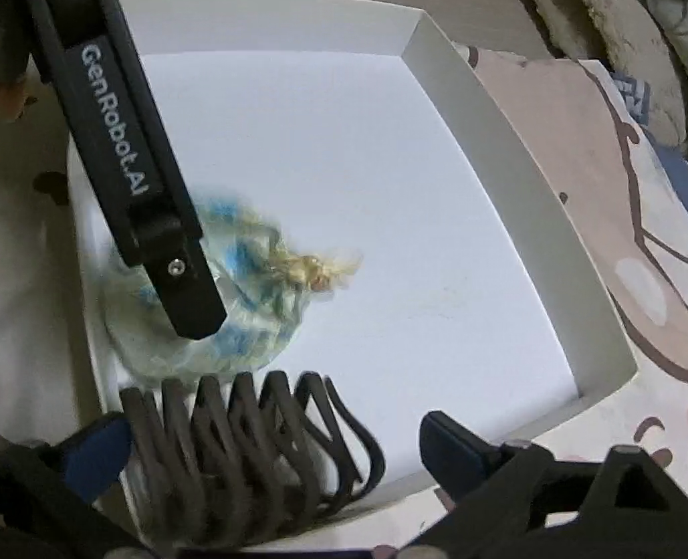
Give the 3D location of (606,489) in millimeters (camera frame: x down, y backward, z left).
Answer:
(34, -71, -45)

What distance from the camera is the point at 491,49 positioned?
1.694 feet

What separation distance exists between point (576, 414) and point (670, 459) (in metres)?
0.125

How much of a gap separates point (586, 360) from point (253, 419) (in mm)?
216

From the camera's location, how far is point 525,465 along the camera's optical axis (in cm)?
8.5

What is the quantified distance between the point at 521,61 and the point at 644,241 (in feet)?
0.688

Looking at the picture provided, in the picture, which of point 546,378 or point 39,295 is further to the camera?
point 546,378

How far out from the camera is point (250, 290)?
222mm

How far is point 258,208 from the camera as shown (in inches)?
10.83

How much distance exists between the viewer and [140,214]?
0.350 ft

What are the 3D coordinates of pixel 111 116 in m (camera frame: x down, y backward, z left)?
(-0.035, -0.094, 0.048)

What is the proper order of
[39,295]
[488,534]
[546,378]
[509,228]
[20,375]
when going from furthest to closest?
1. [509,228]
2. [546,378]
3. [39,295]
4. [20,375]
5. [488,534]

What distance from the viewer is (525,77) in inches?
17.05

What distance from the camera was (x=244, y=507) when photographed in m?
0.143

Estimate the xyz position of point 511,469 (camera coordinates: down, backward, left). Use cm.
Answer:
(3.4, -8.3, -3.2)

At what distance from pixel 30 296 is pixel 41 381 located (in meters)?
0.046

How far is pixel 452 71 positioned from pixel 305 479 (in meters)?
0.313

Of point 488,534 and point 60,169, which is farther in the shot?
point 60,169

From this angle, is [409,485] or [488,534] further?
[409,485]

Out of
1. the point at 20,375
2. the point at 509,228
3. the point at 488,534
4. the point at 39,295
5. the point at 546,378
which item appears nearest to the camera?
the point at 488,534

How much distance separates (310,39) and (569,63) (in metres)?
0.299

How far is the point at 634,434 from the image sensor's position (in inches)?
11.11

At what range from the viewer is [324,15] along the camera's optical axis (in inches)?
13.36
